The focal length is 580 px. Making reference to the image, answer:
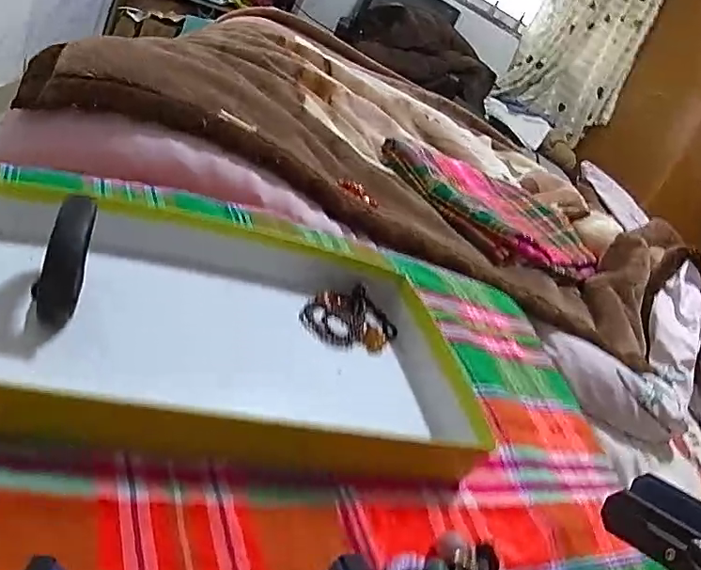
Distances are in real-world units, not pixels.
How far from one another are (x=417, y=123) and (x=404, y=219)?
0.614 meters

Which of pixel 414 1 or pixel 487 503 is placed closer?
pixel 487 503

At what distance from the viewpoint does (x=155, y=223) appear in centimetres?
31.8

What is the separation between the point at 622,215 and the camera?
1.864 metres

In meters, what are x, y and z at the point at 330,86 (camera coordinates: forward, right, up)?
(0.959, -0.018, 0.342)

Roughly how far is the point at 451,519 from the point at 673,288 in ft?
3.092

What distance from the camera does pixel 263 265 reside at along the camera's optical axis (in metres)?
0.357

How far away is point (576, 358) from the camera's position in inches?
27.56

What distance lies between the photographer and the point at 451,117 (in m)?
1.848

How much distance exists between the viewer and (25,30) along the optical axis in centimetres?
144.2

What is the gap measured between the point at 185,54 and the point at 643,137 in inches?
88.31

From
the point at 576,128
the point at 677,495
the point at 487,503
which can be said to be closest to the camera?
the point at 677,495

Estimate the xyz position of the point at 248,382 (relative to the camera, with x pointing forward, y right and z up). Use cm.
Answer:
(28.0, -5.0, -4.8)

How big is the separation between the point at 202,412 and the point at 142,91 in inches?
16.35

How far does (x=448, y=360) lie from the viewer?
1.137ft

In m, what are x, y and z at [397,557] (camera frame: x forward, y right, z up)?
(0.233, 0.025, -0.116)

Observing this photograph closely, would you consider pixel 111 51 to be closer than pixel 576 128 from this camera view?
Yes

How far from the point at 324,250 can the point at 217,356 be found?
115 millimetres

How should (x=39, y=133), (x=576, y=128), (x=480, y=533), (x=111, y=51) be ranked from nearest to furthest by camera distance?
(x=480, y=533), (x=39, y=133), (x=111, y=51), (x=576, y=128)

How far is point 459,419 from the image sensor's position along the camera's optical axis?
0.320 meters

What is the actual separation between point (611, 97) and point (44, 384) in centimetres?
290.0

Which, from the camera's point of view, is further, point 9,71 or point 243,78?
point 9,71

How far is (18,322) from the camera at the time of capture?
0.235 meters
